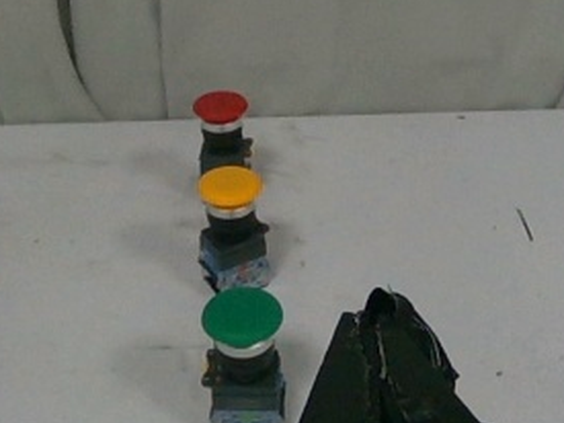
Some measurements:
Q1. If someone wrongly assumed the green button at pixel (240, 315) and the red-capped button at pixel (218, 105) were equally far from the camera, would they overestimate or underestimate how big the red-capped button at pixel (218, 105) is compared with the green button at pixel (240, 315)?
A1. Underestimate

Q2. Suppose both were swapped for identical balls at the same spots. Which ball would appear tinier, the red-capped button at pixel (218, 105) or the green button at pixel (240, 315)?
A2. The red-capped button

